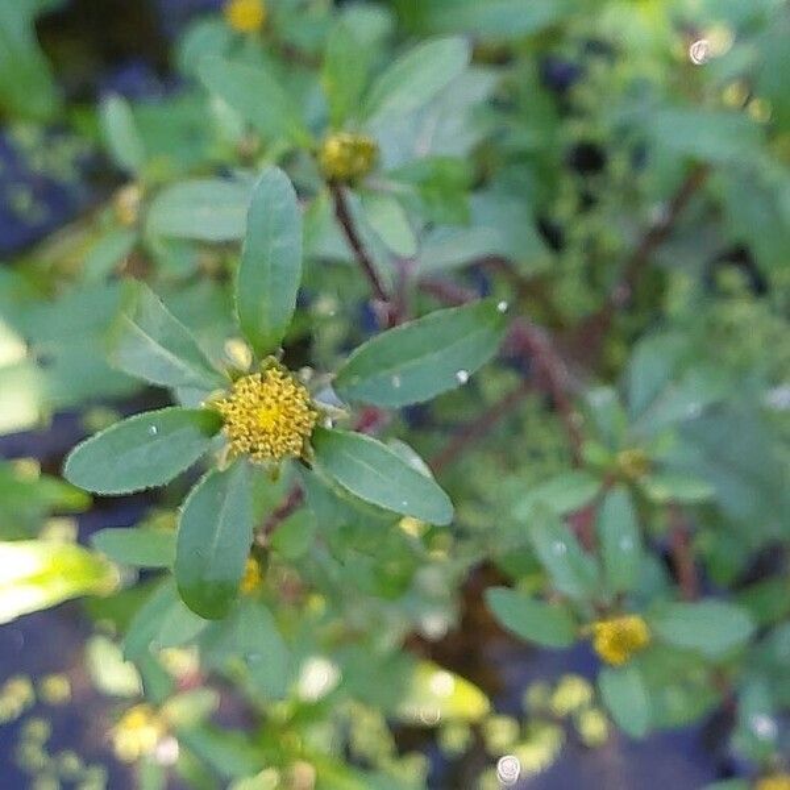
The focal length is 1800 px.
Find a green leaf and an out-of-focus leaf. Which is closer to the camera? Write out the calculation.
Green leaf: pixel (270, 262), depth: about 24.6 cm
Out-of-focus leaf: pixel (200, 211), depth: about 29.2 cm
Compare the depths: 24.6 < 29.2
Closer: green leaf
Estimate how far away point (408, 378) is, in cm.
25.9
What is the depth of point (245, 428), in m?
0.25
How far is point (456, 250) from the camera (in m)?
0.33
